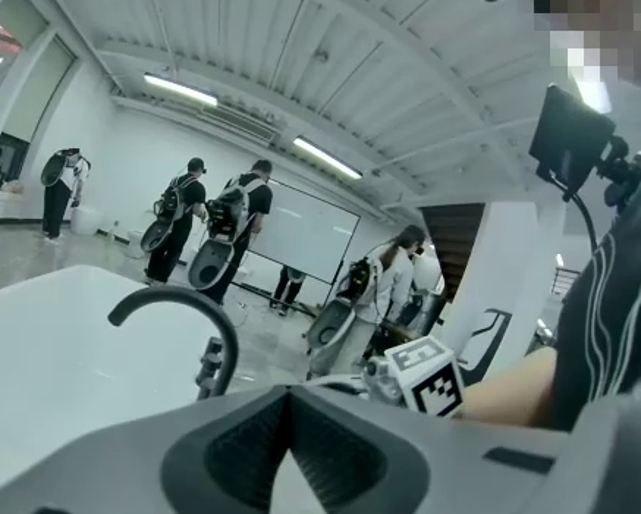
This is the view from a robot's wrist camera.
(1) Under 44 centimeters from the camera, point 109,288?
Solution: No.
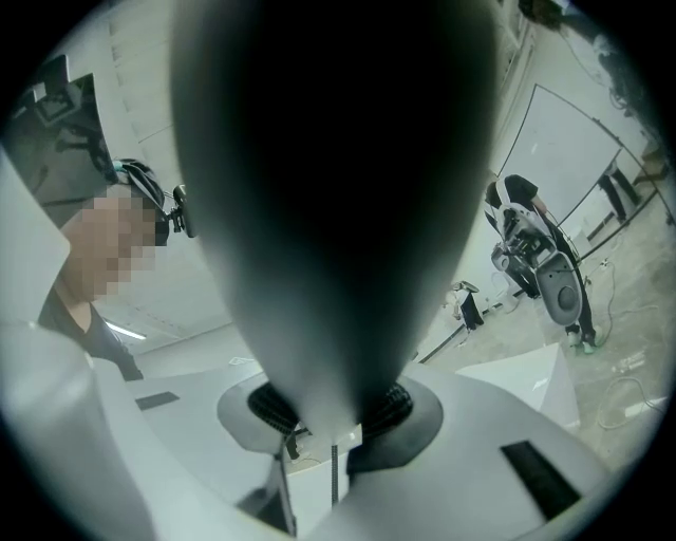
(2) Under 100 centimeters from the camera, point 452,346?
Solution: No.
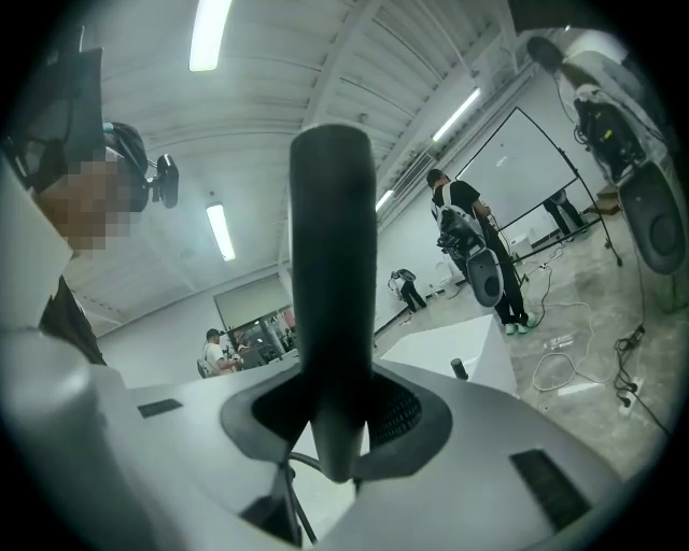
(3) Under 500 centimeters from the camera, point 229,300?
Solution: Yes.
